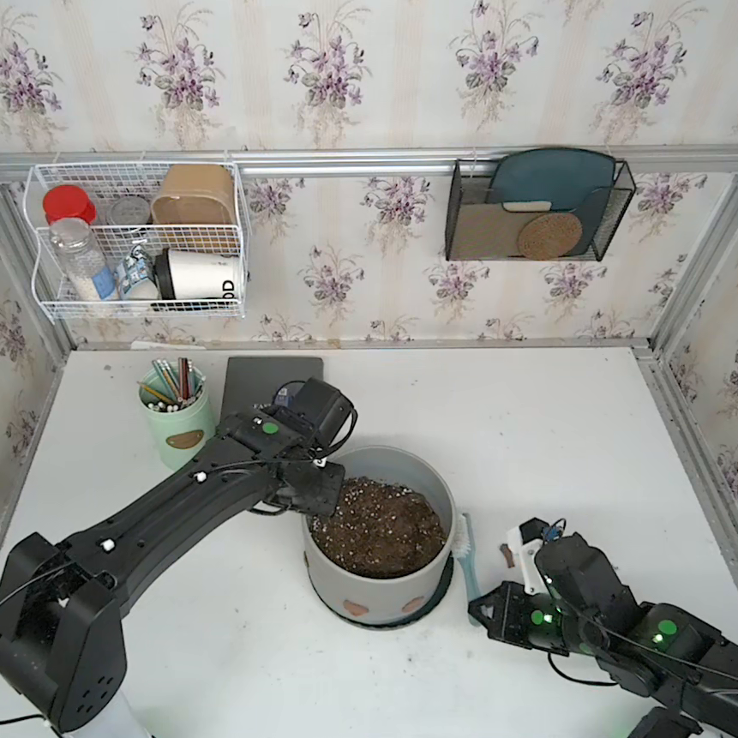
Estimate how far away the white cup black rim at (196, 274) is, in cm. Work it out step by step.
True size ≈ 12.5 cm
Edge pixels: (153, 274), (238, 274)
Size in the image = 238 − 153 = 85 px
Focal length ≈ 630 px
Depth = focal length × true size / size in the image = 630 × 12.5 / 85 = 92.6 cm
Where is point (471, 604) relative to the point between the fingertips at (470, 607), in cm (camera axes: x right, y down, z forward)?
0.0, -0.5, -0.6
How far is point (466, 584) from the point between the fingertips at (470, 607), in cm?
3.4
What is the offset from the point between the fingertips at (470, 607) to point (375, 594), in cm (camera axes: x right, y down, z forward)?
-12.1, -1.3, 1.2
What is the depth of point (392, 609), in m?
0.812
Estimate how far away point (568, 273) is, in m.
1.168
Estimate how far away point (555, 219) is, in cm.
96.4
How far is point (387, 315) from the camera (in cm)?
122.6
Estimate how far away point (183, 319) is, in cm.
123.2
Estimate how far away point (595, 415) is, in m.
1.120
